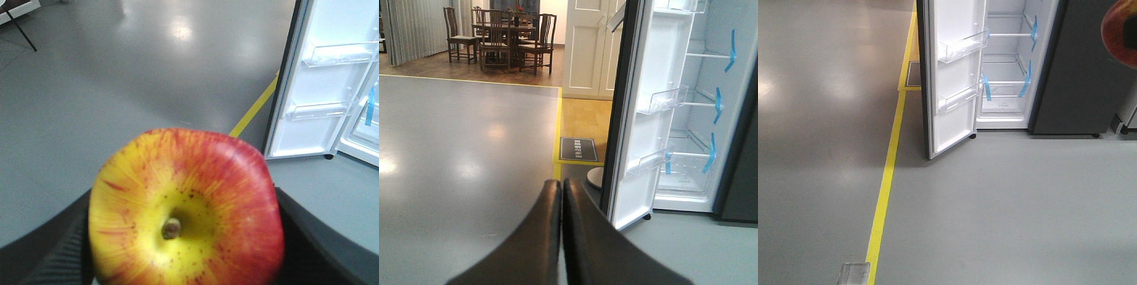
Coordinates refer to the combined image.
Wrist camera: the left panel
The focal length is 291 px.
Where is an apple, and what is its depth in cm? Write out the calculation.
Location: (186, 207)
Edge pixels: (89, 206), (278, 206)
Apparent size = 278 − 89 = 189 px
Real size ≈ 6.0 cm
Distance from the camera = focal length × real size ÷ apparent size = 291 × 6.0 ÷ 189 = 9.2 cm
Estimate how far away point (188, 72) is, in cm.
222.1
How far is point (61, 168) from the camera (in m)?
1.624
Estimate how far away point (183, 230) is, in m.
0.098
